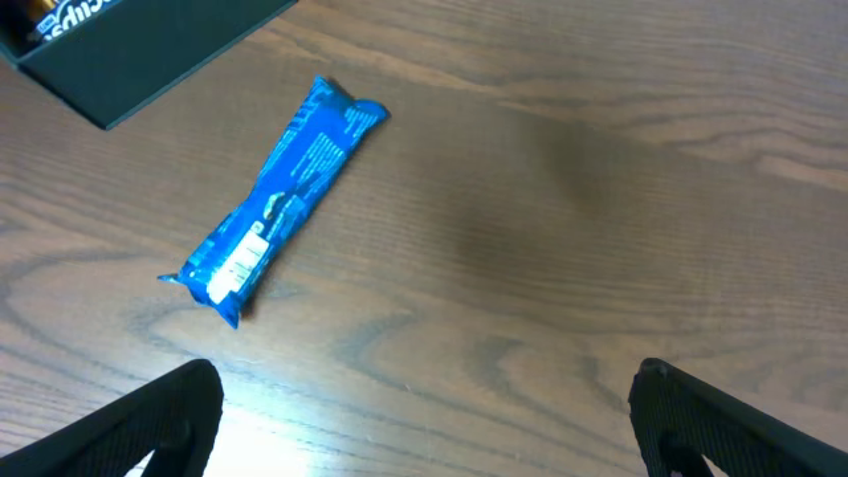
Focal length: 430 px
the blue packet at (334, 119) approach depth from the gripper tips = 8.9 inches
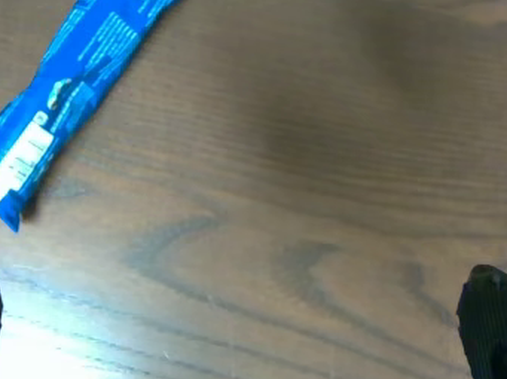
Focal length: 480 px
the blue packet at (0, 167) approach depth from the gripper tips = 6.3 inches
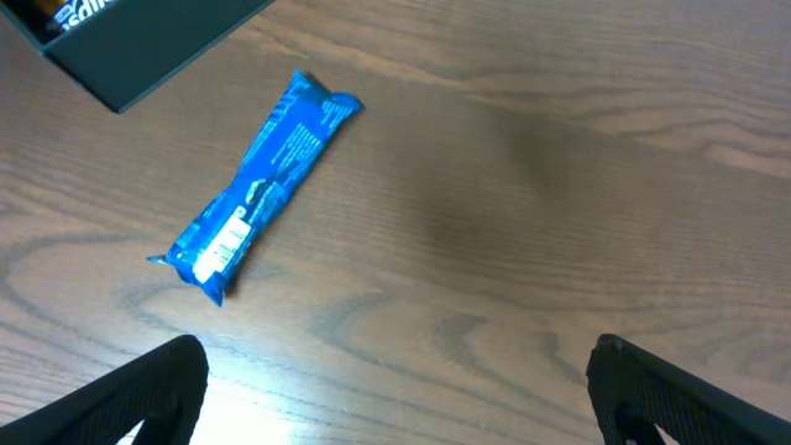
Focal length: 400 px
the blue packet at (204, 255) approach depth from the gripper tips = 6.3 inches
